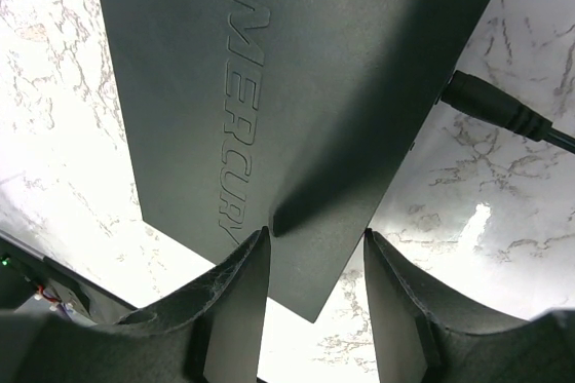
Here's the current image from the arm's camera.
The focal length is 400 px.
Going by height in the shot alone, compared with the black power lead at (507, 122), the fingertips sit lower.
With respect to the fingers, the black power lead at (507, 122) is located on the right.
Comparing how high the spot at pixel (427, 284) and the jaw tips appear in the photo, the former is lower.
